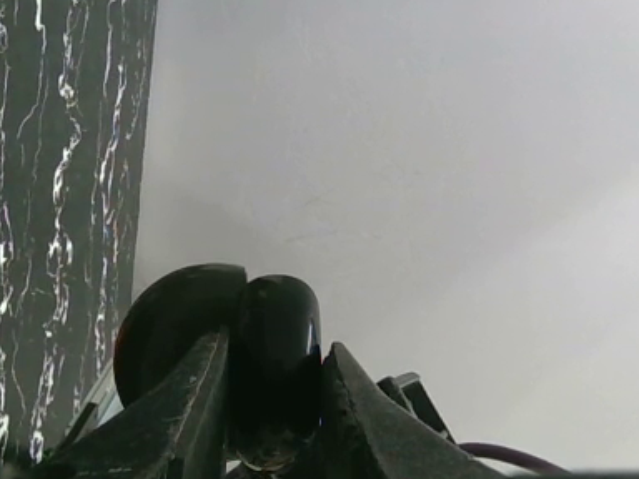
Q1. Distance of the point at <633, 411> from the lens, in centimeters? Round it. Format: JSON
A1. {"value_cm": 85}

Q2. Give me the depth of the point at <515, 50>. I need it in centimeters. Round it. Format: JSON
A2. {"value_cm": 72}

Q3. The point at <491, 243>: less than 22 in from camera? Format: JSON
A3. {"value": false}

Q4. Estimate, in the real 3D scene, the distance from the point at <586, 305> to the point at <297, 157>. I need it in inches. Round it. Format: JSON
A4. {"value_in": 15}

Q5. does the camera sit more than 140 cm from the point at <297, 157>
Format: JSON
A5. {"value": false}

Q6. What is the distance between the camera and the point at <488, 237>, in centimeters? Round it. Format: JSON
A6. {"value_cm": 78}

